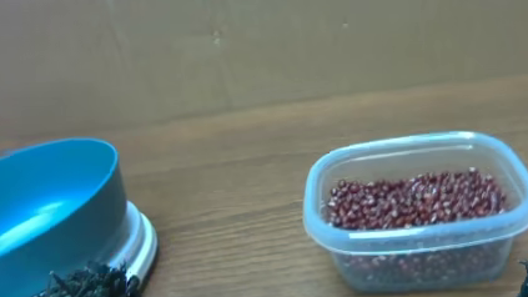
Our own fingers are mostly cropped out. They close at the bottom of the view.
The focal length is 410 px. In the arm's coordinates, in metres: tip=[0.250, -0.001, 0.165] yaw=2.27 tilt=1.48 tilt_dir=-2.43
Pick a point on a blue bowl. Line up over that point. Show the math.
Blue bowl: at (28, 212)
Going straight down, the gripper lands: below the image
Offset right in the image ~ -0.298 m
Offset up in the image ~ 0.221 m
Image right, in the arm's axes = (cos(yaw), sin(yaw)) = (cos(2.27), sin(2.27)) = (-0.644, 0.765)
Image up, in the arm's axes = (-sin(yaw), cos(yaw)) = (-0.765, -0.644)
Move = offset right * image right + offset up * image up = -0.298 * (-0.644, 0.765) + 0.221 * (-0.765, -0.644) = (0.023, -0.370) m
Goal = tip + move = (0.250, -0.001) + (0.023, -0.370) = (0.273, -0.371) m
Distance to move = sqrt(0.023**2 + (-0.370)**2) = 0.371 m
Lined up before the move (within 0.02 m)? 0.371 >= 0.02, so no
